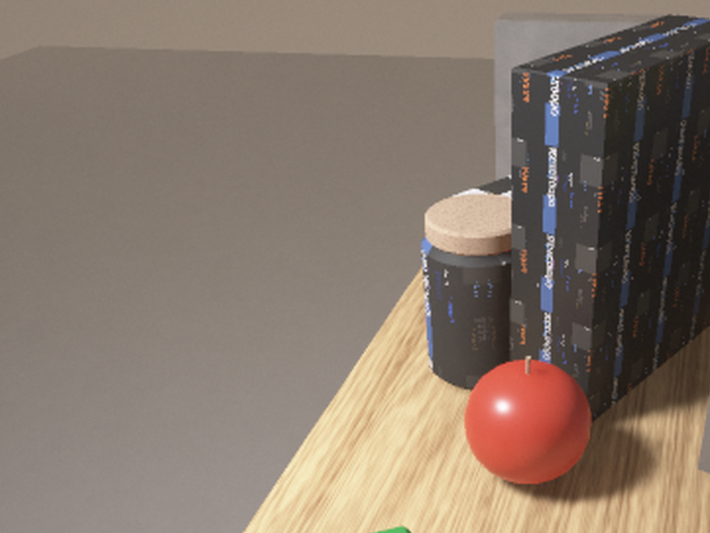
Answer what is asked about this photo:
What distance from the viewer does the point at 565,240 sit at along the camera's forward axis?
465mm

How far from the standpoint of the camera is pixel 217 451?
1.961m

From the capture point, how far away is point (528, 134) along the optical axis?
0.460 m

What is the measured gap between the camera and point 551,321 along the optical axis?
49.4cm

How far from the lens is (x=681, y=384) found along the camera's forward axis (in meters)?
0.536

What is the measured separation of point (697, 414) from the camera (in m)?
0.506

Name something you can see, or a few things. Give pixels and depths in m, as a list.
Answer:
- box (624, 197): 0.455 m

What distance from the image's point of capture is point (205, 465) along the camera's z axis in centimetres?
192.0
